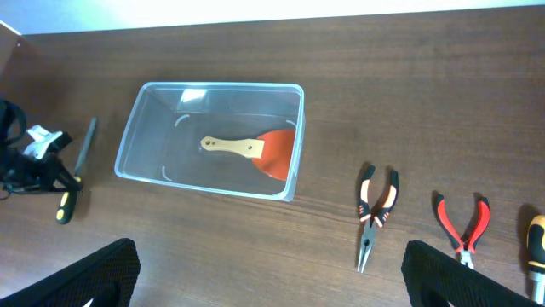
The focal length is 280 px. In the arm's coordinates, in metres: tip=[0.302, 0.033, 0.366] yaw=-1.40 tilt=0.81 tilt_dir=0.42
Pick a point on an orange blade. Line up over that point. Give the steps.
Orange blade: pixel (273, 162)
Going straight down, the gripper lands at: (328, 253)
Error right in the image ≈ -0.087 m
Error up in the image ≈ 0.154 m
Image right, in the arm's axes = (cos(yaw), sin(yaw)) = (cos(-1.40), sin(-1.40)) = (0.170, -0.985)
Image up, in the arm's axes = (-sin(yaw), cos(yaw)) = (0.985, 0.170)
Move = error right × image right + error up × image up = -0.087 × (0.170, -0.985) + 0.154 × (0.985, 0.170) = (0.137, 0.112) m
Target = tip + move = (0.302, 0.033) + (0.137, 0.112) = (0.439, 0.145) m
Distance to move = √(0.137² + 0.112²) = 0.177 m
Already lined up (within 0.02 m)? 0.177 ≥ 0.02, so no
